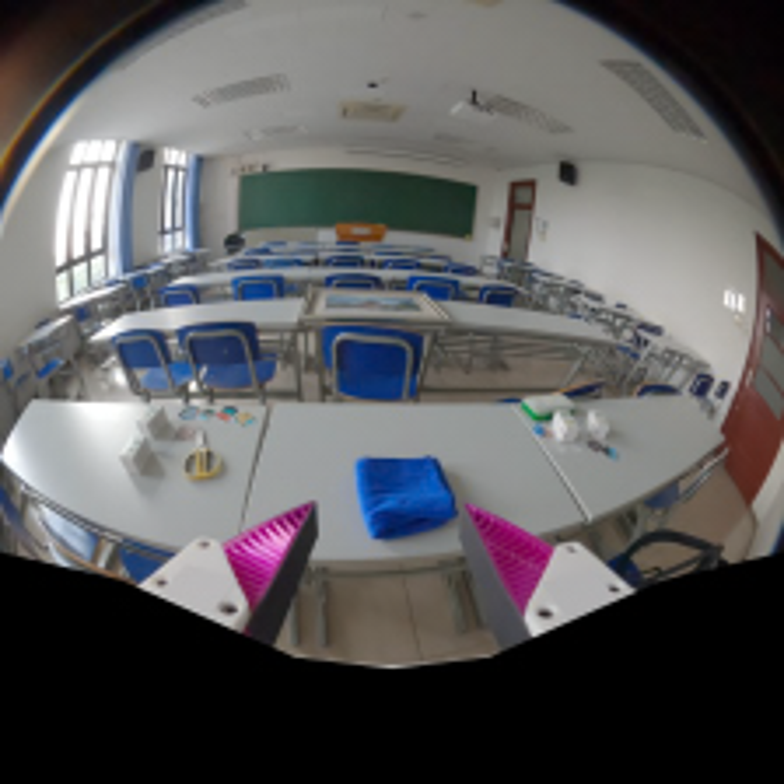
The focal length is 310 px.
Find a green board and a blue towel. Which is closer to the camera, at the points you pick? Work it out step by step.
Green board: at (306, 197), depth: about 564.6 cm
Blue towel: at (397, 495), depth: about 46.8 cm
Compare the depths: 46.8 < 564.6
Closer to the camera: blue towel
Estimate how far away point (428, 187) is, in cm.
600.6
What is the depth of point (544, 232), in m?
4.838
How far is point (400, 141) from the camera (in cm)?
467.2
